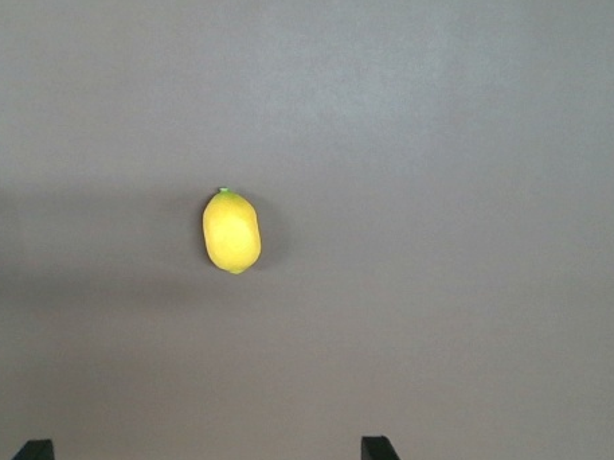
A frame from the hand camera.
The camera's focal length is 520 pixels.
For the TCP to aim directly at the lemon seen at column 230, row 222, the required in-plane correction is 0.1 cm to the right and 4.9 cm up.
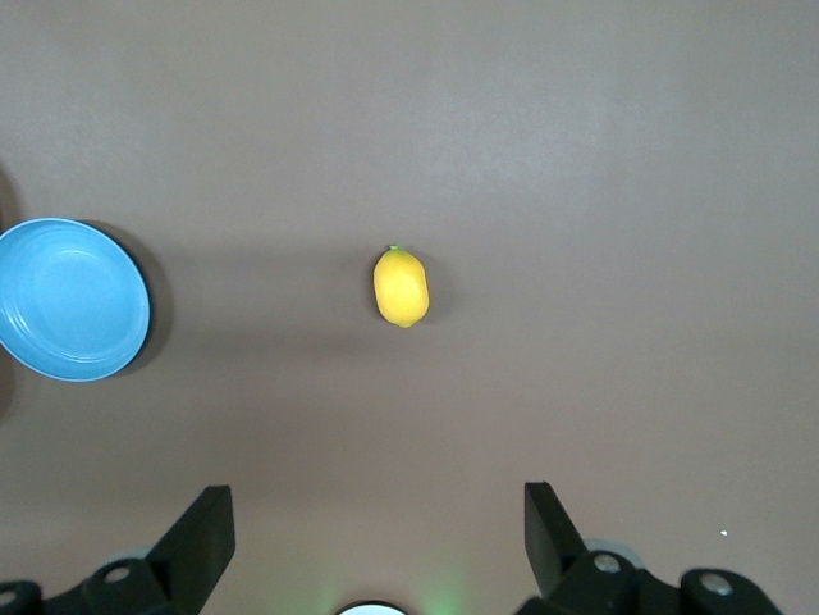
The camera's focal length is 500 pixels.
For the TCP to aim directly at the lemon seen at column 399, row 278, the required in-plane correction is 0.1 cm to the right and 4.9 cm up.
